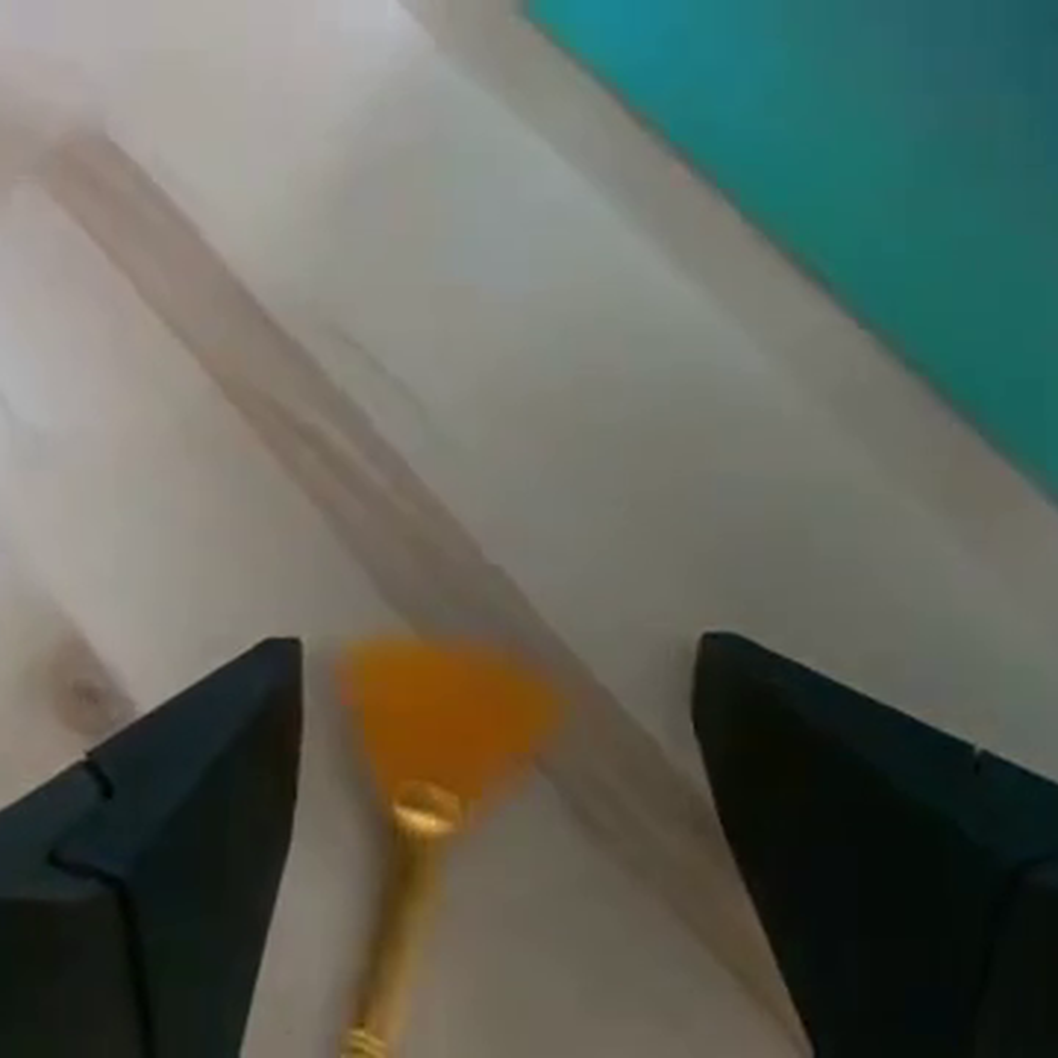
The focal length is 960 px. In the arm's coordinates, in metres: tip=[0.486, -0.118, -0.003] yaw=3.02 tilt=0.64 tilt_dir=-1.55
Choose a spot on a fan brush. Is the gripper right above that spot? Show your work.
Fan brush: pixel (433, 771)
Going straight down, the gripper lands at: (520, 685)
Offset right in the image ≈ -0.011 m
Offset up in the image ≈ -0.009 m
Image right, in the arm's axes = (cos(yaw), sin(yaw)) = (cos(3.02), sin(3.02)) = (-0.993, 0.121)
Image up, in the arm's axes = (-sin(yaw), cos(yaw)) = (-0.121, -0.993)
Move = offset right · image right + offset up · image up = -0.011 · (-0.993, 0.121) + (-0.009) · (-0.121, -0.993) = (0.012, 0.008) m
New position = tip + move = (0.486, -0.118) + (0.012, 0.008) = (0.498, -0.110) m
Length of the move = √(0.012² + 0.008²) = 0.014 m
Lined up (within 0.02 m)? 0.014 < 0.02, so yes
